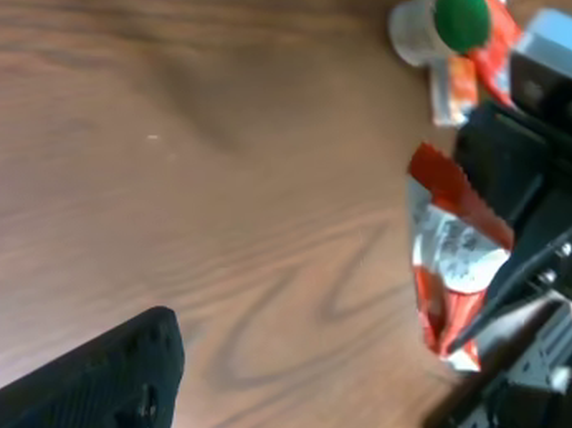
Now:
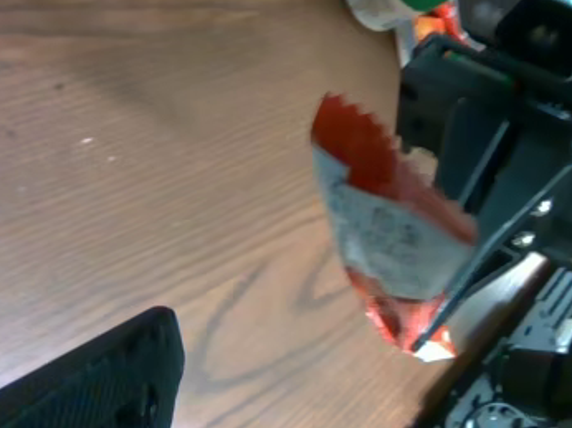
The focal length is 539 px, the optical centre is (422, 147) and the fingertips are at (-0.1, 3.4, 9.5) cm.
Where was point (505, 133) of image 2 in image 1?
[540, 183]
